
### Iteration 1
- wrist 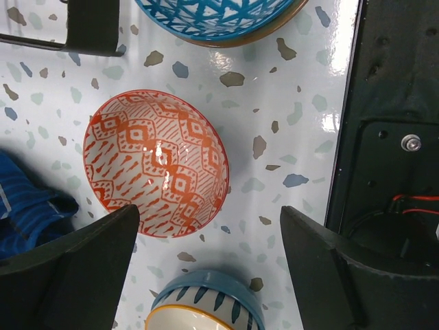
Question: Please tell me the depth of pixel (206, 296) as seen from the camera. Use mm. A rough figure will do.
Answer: 229


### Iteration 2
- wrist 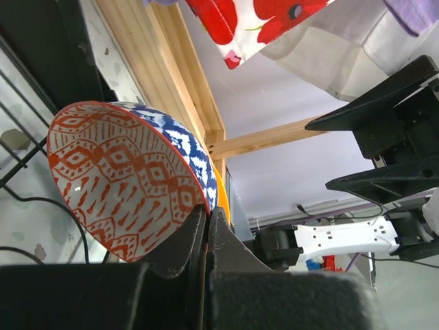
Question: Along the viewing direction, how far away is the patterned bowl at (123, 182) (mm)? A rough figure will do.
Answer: 188

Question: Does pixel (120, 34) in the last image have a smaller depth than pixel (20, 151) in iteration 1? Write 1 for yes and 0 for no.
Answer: 0


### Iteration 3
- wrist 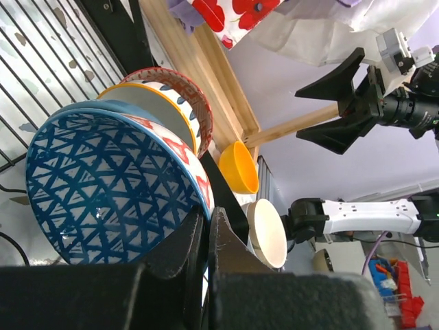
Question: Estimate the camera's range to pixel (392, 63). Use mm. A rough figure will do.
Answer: 340


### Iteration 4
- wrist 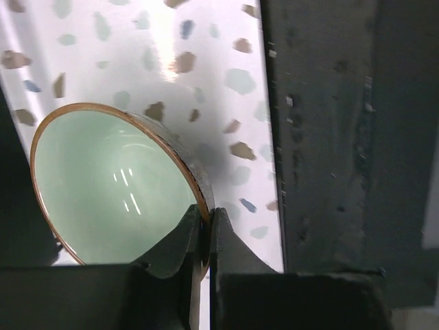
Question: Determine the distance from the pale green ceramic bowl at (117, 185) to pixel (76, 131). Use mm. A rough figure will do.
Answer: 45

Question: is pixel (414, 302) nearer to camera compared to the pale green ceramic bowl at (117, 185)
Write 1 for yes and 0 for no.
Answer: 0

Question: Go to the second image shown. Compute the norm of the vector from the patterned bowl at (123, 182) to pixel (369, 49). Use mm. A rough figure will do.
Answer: 256

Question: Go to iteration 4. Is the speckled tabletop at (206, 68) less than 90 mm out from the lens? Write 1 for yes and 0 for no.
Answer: 0


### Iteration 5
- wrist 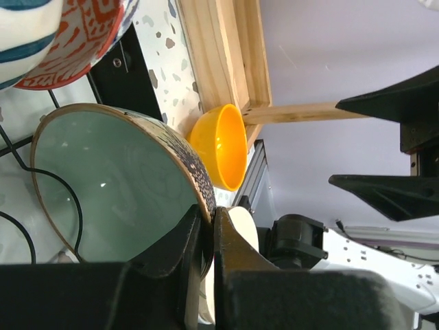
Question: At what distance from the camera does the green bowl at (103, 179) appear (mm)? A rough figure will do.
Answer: 177

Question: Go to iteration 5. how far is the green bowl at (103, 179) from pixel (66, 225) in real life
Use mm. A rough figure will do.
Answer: 40

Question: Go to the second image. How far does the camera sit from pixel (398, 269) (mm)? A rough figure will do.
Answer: 2457

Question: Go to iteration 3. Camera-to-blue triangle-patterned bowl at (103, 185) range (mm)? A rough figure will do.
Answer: 175

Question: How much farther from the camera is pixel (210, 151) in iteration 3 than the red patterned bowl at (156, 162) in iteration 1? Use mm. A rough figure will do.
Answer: 305

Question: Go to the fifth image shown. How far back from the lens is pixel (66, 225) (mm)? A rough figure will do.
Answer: 177

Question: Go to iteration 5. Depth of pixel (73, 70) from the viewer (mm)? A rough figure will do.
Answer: 114

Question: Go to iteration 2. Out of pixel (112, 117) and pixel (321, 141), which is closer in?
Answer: pixel (112, 117)

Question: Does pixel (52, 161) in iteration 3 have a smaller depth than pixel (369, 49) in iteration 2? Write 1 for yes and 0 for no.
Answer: 1

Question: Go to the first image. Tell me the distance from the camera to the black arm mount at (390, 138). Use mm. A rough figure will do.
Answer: 205

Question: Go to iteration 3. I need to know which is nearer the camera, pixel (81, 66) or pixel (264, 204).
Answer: pixel (81, 66)

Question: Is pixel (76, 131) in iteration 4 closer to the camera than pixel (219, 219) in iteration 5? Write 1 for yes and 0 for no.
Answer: 0

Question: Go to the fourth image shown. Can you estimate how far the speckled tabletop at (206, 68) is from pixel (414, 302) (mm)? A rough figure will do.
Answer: 268

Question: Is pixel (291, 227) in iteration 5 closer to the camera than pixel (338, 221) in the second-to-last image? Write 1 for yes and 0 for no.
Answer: 0

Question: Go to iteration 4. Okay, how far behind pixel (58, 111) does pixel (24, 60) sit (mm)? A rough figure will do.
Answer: 47

